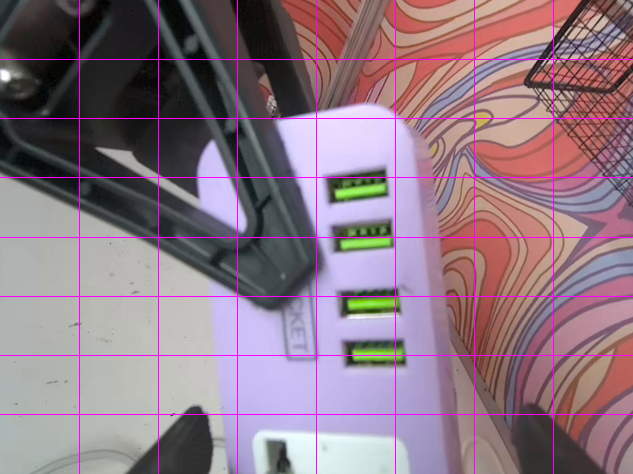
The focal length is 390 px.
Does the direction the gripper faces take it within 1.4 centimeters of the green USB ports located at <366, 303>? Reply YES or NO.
NO
